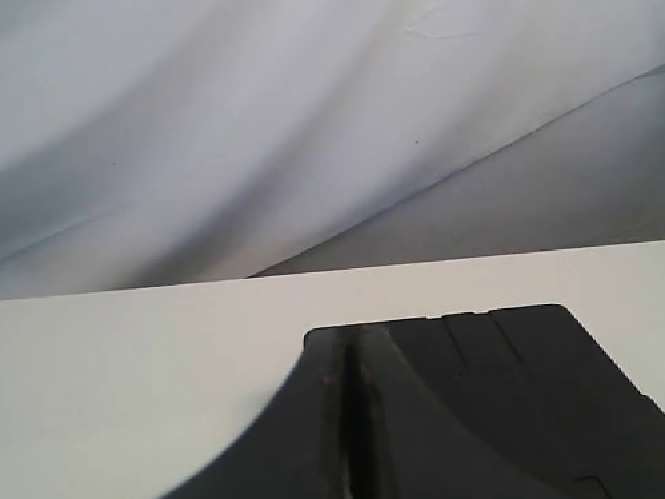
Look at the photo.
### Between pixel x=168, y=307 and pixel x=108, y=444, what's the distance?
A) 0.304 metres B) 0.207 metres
B) 0.207 metres

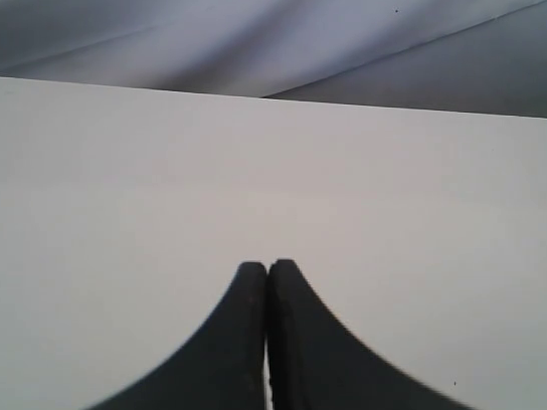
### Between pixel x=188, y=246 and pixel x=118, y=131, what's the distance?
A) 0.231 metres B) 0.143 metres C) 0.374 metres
A) 0.231 metres

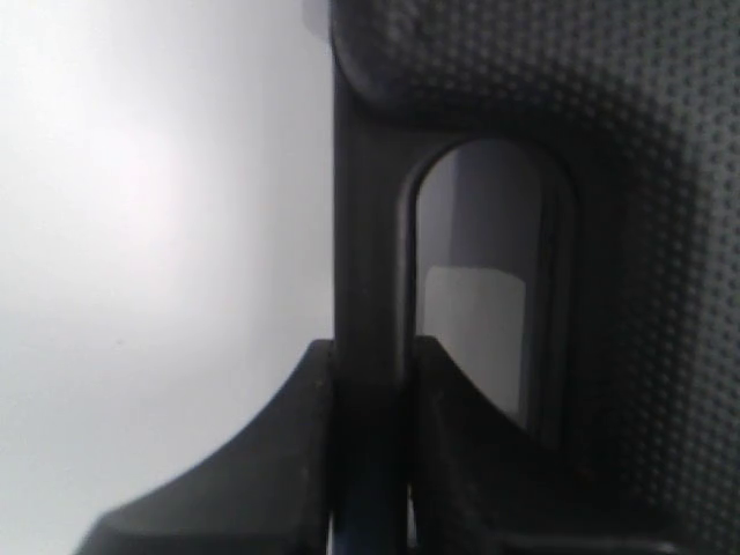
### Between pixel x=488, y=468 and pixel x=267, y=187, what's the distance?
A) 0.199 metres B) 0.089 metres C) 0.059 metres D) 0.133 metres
B) 0.089 metres

